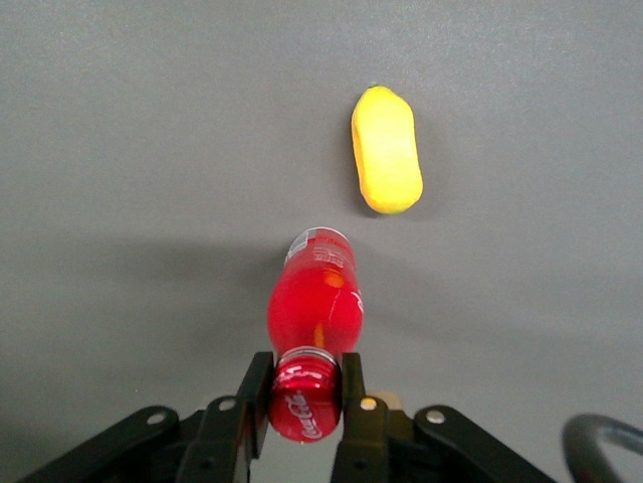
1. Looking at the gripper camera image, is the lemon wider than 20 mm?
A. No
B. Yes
B
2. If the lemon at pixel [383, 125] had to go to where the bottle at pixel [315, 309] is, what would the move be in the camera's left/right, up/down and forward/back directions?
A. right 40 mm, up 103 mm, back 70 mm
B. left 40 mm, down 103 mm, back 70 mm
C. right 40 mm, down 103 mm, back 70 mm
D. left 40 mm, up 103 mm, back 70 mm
B
